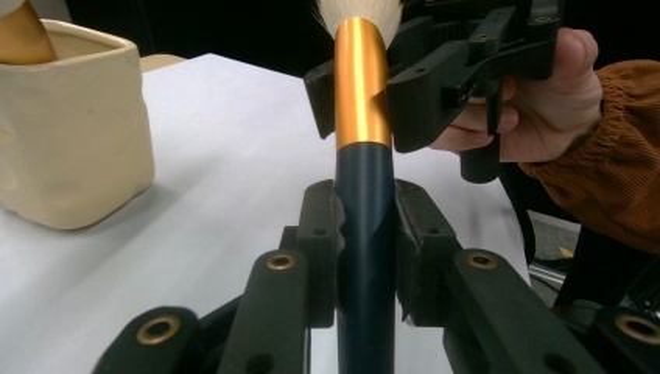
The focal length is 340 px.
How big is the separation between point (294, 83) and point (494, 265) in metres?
0.504

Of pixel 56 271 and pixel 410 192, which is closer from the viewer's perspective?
pixel 410 192

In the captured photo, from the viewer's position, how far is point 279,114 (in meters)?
0.424

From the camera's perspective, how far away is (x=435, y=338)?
0.201m

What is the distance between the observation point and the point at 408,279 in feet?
0.241

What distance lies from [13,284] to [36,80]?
0.366 ft

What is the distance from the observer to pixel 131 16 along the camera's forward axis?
1173 mm

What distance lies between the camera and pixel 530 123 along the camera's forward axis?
212 millimetres

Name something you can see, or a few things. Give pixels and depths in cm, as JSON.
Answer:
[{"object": "gold ferrule", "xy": [361, 83], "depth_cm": 9.8}]

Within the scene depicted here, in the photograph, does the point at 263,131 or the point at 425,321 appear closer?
the point at 425,321

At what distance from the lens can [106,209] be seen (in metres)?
0.226

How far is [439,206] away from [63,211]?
0.288 metres

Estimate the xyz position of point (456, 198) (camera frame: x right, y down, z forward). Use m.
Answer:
(0.125, 0.011, 0.334)

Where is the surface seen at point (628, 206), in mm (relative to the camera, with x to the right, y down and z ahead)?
(203, 13, 229)

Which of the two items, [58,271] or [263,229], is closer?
[58,271]

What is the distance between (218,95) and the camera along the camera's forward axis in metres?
0.441

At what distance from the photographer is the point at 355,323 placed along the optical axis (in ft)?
0.254

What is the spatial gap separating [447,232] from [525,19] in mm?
125
